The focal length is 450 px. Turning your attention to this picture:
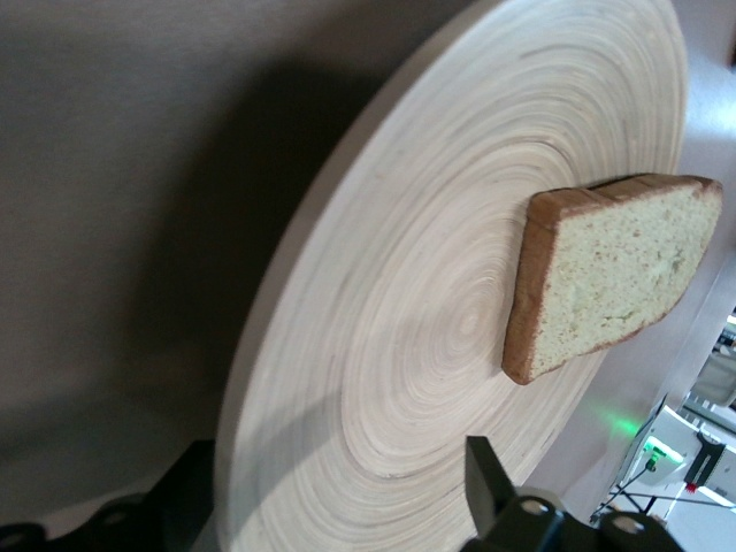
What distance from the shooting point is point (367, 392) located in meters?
0.191

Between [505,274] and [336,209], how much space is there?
155 millimetres

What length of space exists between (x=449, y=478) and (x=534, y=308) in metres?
0.118

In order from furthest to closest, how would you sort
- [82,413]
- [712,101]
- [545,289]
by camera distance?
[712,101] → [545,289] → [82,413]

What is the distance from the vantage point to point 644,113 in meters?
0.221

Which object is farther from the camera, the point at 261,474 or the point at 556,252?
the point at 556,252

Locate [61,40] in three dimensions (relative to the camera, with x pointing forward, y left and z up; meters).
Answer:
(0.091, 0.064, 0.049)

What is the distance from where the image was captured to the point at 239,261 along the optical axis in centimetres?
14.1

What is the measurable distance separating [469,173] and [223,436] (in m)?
0.126

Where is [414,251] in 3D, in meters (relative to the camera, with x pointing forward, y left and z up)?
(0.173, -0.017, 0.012)

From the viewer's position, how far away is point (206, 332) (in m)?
0.143

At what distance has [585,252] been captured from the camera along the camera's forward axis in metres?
0.232

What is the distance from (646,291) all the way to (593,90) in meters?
0.145

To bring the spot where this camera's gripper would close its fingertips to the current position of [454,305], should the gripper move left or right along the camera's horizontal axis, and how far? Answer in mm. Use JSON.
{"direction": "right", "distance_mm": 51}

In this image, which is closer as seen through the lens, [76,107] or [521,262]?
[76,107]

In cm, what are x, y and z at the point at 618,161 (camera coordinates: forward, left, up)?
(24.0, -13.4, 6.5)

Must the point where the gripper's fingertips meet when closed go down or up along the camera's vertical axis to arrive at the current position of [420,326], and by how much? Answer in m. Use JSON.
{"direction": "up", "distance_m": 0.042}

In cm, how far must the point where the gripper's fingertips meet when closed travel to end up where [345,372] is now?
2.8

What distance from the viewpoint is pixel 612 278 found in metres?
0.253

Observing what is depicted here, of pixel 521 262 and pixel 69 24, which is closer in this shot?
pixel 69 24

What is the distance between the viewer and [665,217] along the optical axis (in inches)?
9.72

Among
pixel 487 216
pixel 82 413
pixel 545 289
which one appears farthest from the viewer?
pixel 545 289

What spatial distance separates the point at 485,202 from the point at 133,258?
139 millimetres

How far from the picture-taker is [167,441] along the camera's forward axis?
14.9 cm

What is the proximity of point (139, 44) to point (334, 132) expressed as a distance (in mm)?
61

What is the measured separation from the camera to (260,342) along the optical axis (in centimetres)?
10.4

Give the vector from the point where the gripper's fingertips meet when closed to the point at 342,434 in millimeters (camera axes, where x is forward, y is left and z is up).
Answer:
(19, 2, -1)
